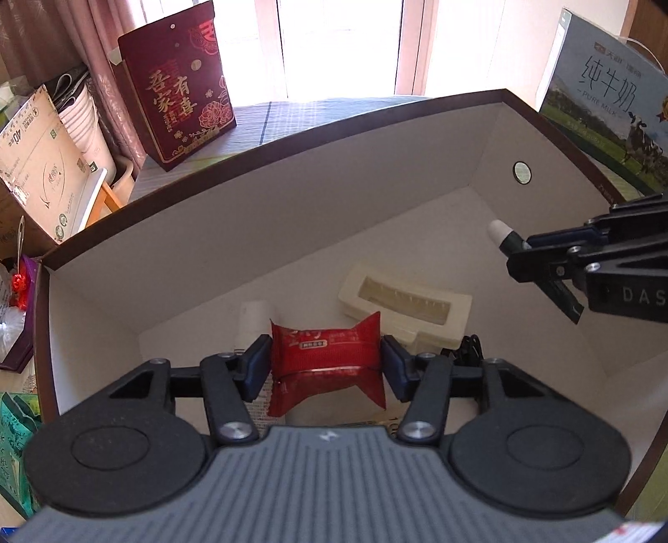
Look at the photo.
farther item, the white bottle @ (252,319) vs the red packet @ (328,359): The white bottle
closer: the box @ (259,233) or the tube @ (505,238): The tube
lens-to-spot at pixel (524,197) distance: 22.9cm
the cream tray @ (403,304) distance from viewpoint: 19.6cm
